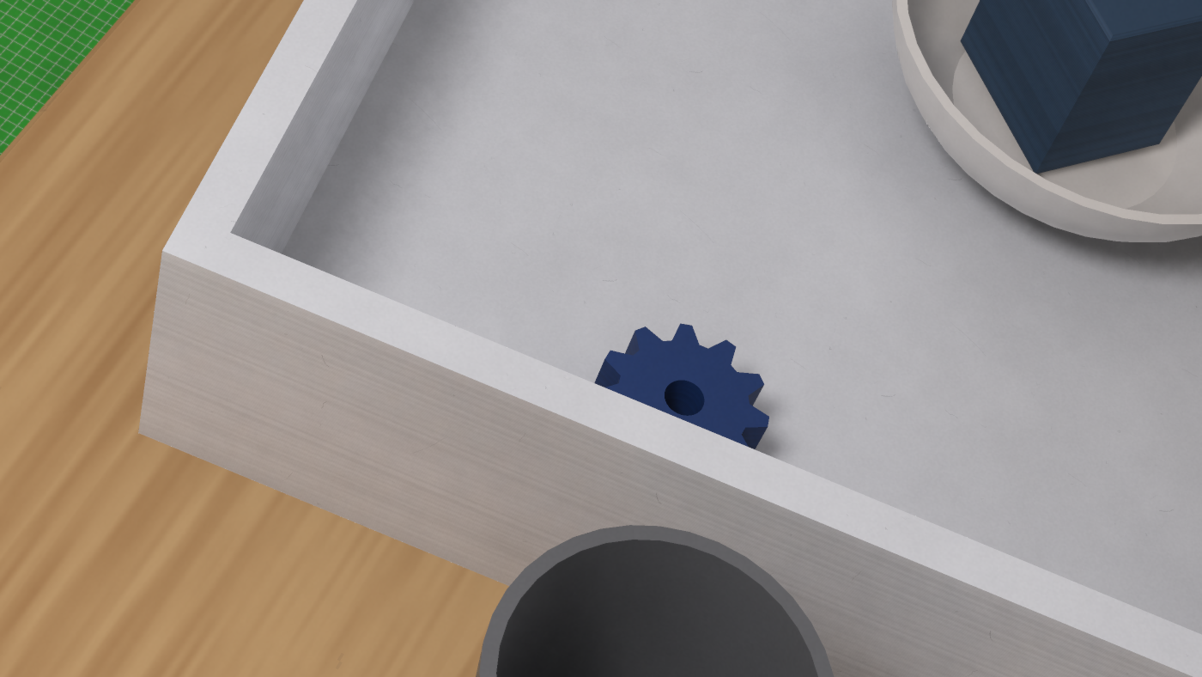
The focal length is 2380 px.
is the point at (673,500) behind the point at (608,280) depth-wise Nope.
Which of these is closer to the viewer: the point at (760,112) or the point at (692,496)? point at (692,496)
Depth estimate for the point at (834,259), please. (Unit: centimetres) 62
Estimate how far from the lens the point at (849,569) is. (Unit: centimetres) 50
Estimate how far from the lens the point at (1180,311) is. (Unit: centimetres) 64
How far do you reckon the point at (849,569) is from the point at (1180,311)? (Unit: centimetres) 18
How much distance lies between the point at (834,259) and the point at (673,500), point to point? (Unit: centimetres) 14
